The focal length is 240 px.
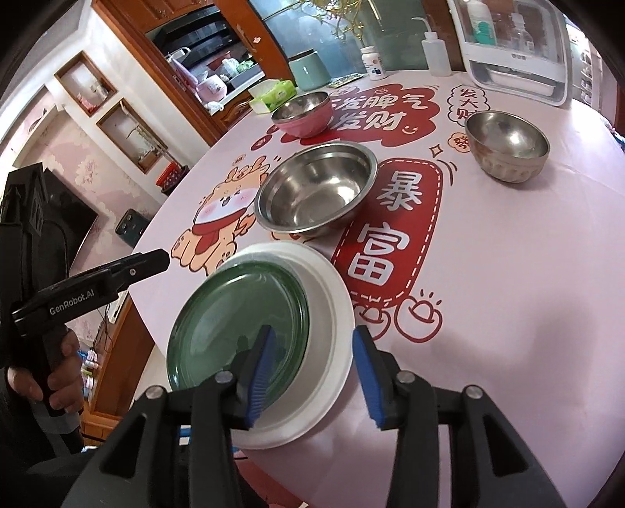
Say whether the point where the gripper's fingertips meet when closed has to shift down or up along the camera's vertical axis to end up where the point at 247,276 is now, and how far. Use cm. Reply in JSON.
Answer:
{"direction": "up", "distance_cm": 2.9}

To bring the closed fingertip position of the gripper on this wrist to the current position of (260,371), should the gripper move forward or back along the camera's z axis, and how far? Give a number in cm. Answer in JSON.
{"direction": "back", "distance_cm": 4.2}

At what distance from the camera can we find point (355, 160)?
10.57 inches

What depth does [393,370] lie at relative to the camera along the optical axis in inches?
3.26

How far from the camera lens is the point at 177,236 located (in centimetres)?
45.0

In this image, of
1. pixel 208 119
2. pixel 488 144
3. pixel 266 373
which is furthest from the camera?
pixel 208 119

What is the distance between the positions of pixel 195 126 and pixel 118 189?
785mm

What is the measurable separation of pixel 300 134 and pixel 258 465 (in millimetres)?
504

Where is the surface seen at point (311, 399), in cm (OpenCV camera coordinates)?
(-0.2, 10.5, 17.1)

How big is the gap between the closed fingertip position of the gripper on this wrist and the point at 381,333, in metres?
0.088

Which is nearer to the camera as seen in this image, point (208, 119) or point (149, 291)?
point (149, 291)

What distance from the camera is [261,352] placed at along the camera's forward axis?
97 millimetres

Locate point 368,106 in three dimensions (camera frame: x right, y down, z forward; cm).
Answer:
(11.6, -34.3, 40.9)

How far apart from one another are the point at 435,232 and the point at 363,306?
0.106 meters

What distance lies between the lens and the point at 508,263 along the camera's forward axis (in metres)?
0.168

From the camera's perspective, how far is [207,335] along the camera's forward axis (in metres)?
0.235

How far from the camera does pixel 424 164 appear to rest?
26.8cm

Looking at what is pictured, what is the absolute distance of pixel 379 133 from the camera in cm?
34.0

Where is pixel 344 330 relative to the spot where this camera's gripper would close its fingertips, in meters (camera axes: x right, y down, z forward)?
(0.024, 0.014, 0.062)

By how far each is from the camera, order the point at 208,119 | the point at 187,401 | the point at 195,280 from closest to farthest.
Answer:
the point at 187,401 → the point at 195,280 → the point at 208,119

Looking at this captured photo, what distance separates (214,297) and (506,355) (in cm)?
29.7

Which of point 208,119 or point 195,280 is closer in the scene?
point 195,280

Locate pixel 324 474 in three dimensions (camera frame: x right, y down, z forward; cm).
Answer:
(0.9, 17.4, 14.7)

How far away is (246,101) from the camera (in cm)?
140.3

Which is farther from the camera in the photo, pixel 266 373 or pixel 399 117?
pixel 399 117

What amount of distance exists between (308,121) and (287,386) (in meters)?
0.405

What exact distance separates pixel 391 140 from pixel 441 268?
233mm
